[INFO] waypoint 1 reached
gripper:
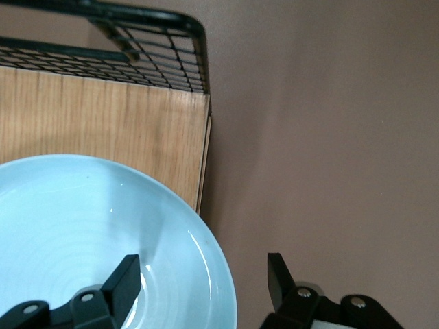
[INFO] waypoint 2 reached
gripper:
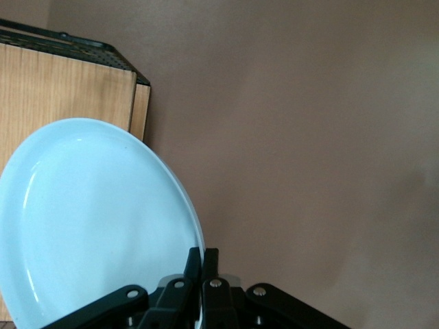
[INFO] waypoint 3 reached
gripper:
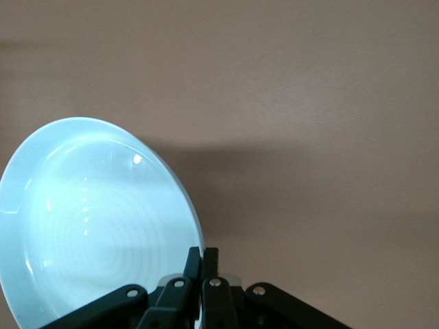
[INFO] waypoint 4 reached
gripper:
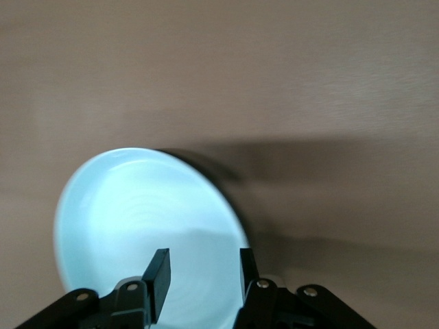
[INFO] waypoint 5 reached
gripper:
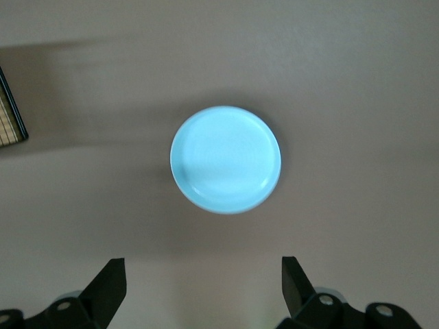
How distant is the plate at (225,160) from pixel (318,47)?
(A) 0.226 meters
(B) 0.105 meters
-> A
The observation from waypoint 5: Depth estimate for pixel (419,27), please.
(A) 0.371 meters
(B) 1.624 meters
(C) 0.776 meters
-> A
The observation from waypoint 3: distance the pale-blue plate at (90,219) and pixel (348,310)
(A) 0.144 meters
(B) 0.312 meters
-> B
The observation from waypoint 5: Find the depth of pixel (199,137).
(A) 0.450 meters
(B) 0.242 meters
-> A
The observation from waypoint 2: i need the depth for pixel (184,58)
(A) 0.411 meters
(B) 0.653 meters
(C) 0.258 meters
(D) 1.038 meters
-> A
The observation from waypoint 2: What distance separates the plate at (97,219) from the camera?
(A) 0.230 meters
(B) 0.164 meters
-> B
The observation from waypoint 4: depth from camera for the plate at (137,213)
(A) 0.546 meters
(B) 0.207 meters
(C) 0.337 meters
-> B
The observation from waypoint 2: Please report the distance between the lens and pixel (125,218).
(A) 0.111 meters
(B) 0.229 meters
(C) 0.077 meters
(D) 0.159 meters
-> D
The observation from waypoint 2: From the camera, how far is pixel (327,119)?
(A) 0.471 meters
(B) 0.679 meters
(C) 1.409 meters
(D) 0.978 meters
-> A
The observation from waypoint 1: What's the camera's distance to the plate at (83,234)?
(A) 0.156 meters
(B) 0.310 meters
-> A
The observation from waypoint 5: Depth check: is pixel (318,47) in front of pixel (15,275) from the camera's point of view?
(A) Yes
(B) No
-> A
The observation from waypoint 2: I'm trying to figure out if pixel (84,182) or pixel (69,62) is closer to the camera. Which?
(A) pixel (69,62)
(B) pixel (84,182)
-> B
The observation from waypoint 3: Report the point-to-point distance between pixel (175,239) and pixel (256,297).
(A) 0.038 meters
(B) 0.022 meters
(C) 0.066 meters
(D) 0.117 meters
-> C
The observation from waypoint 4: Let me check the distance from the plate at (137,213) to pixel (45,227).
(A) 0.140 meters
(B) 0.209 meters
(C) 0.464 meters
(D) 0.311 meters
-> A
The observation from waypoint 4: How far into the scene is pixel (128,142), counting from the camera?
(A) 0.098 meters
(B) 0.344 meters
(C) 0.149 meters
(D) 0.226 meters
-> D
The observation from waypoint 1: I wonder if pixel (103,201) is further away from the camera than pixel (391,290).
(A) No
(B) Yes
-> A
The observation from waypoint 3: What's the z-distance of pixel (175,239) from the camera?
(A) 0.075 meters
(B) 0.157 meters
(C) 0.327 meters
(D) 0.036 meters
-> B
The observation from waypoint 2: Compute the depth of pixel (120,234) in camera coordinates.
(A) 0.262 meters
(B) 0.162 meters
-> B
